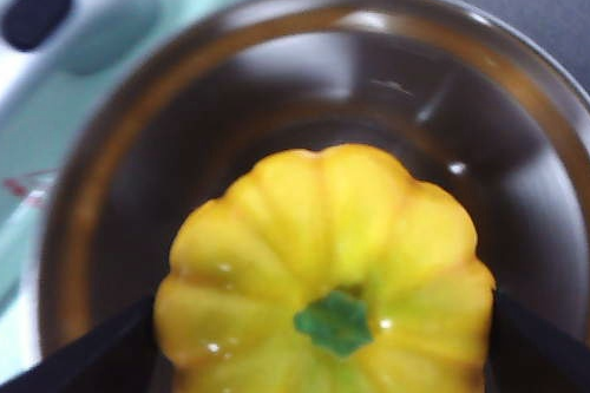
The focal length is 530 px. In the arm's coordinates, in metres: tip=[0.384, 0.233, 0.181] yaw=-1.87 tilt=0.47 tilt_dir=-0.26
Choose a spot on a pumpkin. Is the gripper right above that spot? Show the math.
Pumpkin: pixel (328, 301)
Where the gripper would land: (325, 312)
Error right in the image: about 0.001 m
Error up in the image: about 0.006 m
Image right, in the arm's axes = (cos(yaw), sin(yaw)) = (cos(-1.87), sin(-1.87)) = (-0.295, -0.956)
Image up, in the arm's axes = (-sin(yaw), cos(yaw)) = (0.956, -0.295)
Move = error right * image right + error up * image up = 0.001 * (-0.295, -0.956) + 0.006 * (0.956, -0.295) = (0.005, -0.003) m
Goal = tip + move = (0.384, 0.233) + (0.005, -0.003) = (0.389, 0.230) m
Length of the move = sqrt(0.005^2 + (-0.003)^2) = 0.006 m
Lined up (within 0.02 m)? 0.006 < 0.02, so yes
